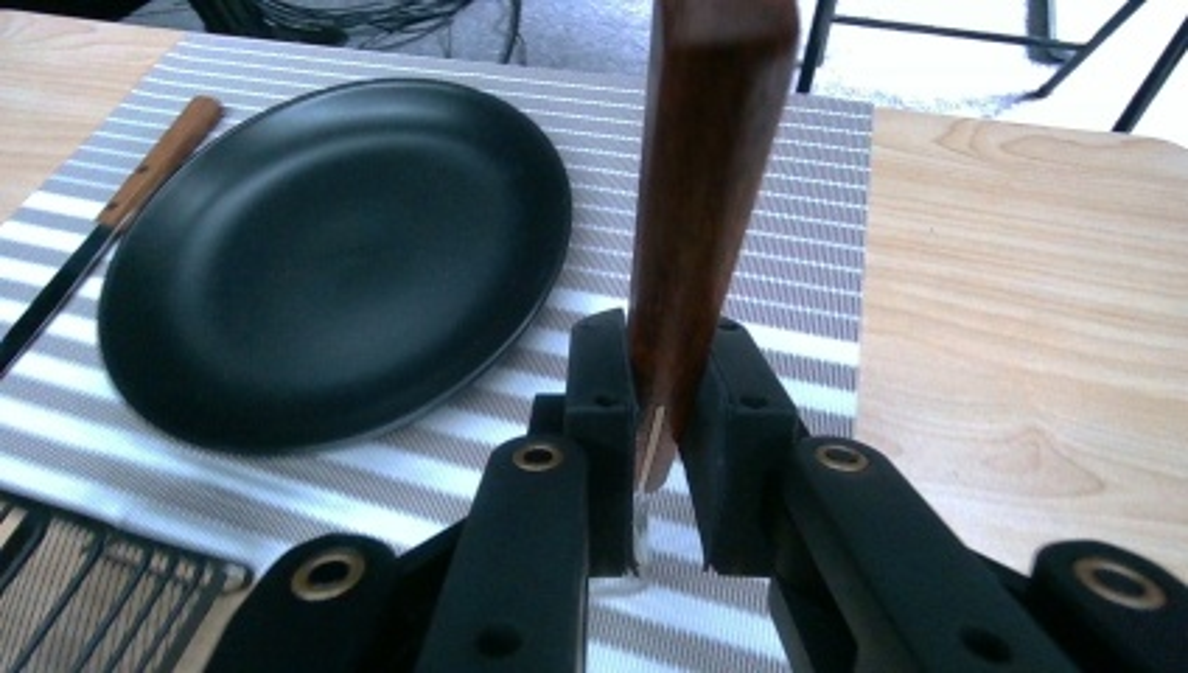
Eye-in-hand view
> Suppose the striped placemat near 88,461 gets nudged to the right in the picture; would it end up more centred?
yes
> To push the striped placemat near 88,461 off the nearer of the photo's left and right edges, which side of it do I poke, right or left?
right
